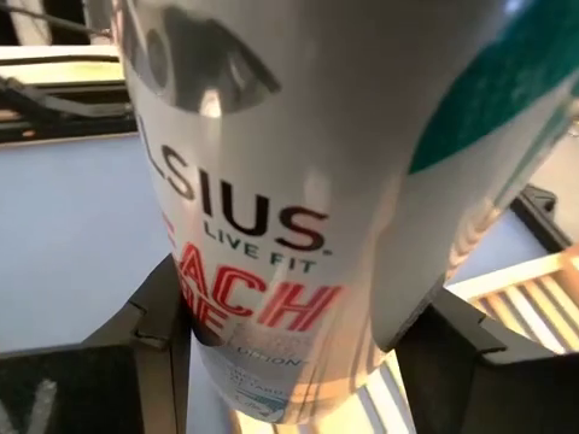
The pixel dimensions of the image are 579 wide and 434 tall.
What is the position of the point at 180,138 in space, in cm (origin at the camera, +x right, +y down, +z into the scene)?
(-1.4, -1.0, 4.8)

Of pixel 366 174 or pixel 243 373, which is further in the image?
pixel 243 373

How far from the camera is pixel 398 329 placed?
79mm

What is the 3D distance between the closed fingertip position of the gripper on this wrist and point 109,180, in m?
0.341

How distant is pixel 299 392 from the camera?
88 mm

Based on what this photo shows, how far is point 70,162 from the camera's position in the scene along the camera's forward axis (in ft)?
1.271

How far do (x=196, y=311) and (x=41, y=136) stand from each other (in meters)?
0.417

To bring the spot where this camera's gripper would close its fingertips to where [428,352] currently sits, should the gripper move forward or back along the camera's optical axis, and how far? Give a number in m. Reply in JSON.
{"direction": "back", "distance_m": 0.026}

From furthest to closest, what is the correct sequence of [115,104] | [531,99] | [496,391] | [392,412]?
[115,104]
[392,412]
[496,391]
[531,99]

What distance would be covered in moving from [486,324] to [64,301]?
314 mm

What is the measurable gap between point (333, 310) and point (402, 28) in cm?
4.4

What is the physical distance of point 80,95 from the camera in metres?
0.434

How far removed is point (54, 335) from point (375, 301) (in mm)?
298

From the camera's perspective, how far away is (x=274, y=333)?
0.070 meters

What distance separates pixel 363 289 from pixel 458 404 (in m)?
0.034

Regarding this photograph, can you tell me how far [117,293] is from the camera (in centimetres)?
31.4

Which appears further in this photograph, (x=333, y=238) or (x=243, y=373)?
(x=243, y=373)

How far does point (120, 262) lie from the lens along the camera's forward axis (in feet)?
1.090

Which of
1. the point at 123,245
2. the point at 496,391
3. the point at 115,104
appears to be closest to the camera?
the point at 496,391

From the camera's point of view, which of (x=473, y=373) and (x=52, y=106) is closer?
(x=473, y=373)

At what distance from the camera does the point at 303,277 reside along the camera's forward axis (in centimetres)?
5.8

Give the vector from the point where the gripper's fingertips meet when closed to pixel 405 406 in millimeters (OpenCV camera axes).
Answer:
(85, 129, 197)

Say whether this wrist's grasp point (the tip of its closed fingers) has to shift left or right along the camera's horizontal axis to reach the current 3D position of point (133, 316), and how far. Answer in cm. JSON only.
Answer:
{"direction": "left", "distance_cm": 3.2}

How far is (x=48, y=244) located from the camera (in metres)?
0.325

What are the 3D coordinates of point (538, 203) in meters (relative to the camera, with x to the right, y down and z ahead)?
(0.314, -0.017, 0.504)

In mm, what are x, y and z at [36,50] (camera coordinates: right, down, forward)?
(-332, -219, 492)

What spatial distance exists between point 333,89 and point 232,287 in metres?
0.038
